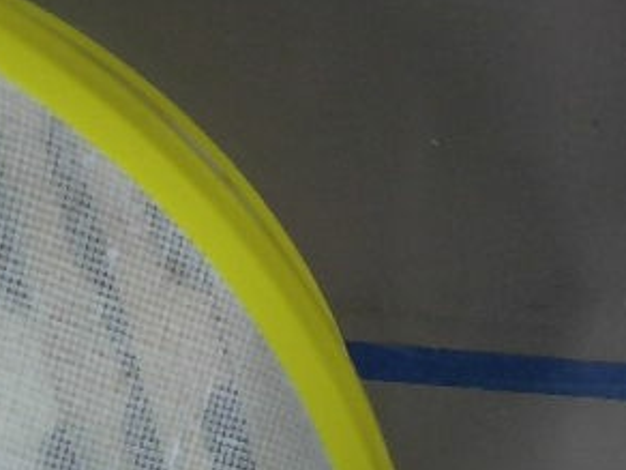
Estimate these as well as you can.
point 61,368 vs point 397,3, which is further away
Point 397,3
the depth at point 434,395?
About 25.7 centimetres
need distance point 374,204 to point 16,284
About 10.6 centimetres
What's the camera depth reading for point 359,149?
About 24.6 centimetres
